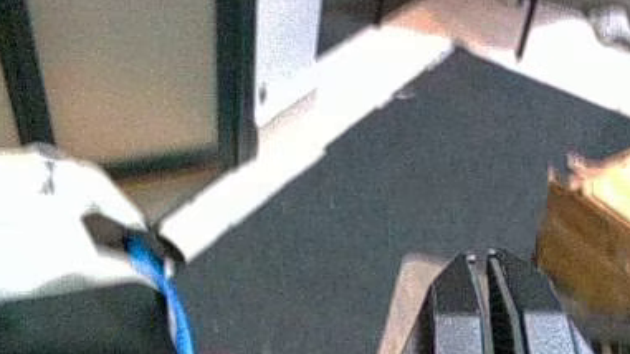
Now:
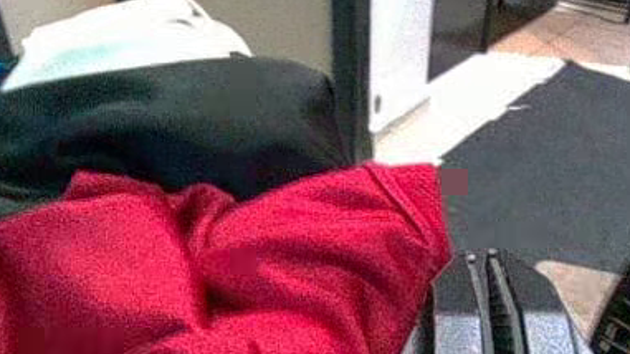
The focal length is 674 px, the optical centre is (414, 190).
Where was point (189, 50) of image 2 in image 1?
[45, 228]
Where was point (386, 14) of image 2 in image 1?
[273, 12]
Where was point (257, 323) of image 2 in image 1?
out of view
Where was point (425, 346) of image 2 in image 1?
on the gripper
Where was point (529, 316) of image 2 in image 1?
on the gripper
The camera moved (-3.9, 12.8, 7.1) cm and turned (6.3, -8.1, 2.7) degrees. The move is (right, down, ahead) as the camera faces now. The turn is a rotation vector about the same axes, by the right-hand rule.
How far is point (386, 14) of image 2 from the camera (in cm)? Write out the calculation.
Same point in image 1: (273, 12)
Lens distortion: small
Corrected for the turn = (273, 12) rotated by (-6.3, 8.1, -2.7) degrees = (366, 96)
Shift in y = 96 - 14 = 82 px
Pixels from centre = 96 - 190 = -94 px
Depth = (focal length * move down - pixels from centre * move ahead) / shift = (674 * 12.8 - (-94) * 7.1) / 82 = (8627.2 - (-667.4)) / 82 = 9294.6 / 82 = 113.3 cm
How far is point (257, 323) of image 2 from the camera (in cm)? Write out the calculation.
Same point in image 1: out of view, so can't triangulate
Estimated depth: about 19.2 cm
